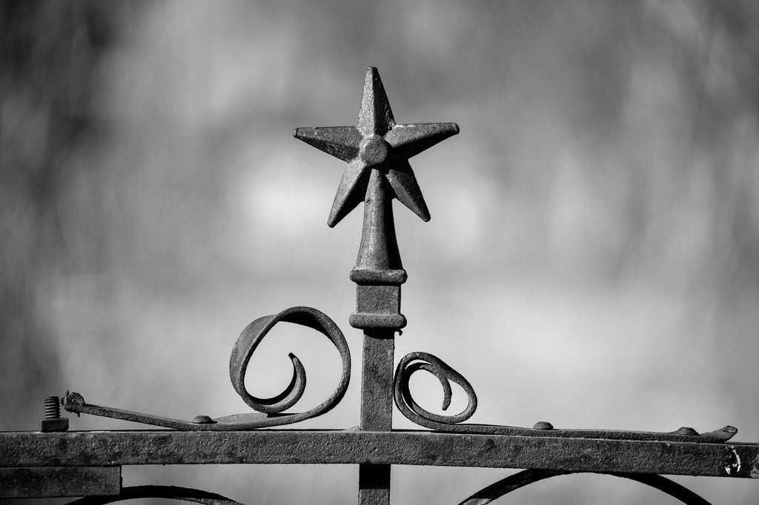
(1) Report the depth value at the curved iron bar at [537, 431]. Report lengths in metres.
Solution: 0.789 meters or so.
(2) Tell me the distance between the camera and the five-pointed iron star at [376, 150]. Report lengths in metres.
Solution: Roughly 0.780 meters from the viewpoint.
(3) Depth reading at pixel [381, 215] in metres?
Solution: The camera is 0.783 meters from pixel [381, 215].
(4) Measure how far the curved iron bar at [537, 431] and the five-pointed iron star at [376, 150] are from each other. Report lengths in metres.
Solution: ~0.204 meters
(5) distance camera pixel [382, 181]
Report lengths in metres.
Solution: Somewhere near 0.786 meters.
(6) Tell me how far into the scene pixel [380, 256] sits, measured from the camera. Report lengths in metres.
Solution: Around 0.779 meters.
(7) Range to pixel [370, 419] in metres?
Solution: About 0.779 meters from the camera.
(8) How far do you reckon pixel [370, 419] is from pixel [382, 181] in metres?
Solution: 0.150 meters or so.
